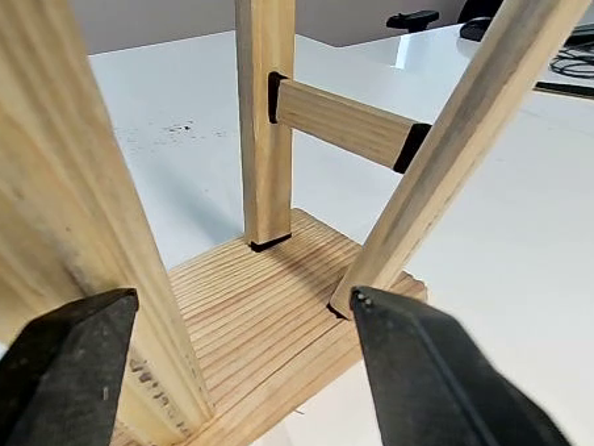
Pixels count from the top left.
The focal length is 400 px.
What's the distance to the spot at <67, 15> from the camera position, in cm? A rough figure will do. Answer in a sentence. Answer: From where the picture was taken, the spot at <67, 15> is about 8 cm away.
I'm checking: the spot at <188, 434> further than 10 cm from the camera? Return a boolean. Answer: true
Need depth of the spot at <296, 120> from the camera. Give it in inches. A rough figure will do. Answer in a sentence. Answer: The spot at <296, 120> appears at a camera distance of 10 in.
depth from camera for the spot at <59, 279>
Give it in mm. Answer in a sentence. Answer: The distance from the camera to the spot at <59, 279> is 89 mm.
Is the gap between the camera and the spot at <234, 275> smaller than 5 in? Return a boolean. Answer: false
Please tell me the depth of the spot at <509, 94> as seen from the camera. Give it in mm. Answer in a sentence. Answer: Measured from the camera, the spot at <509, 94> is 149 mm away.
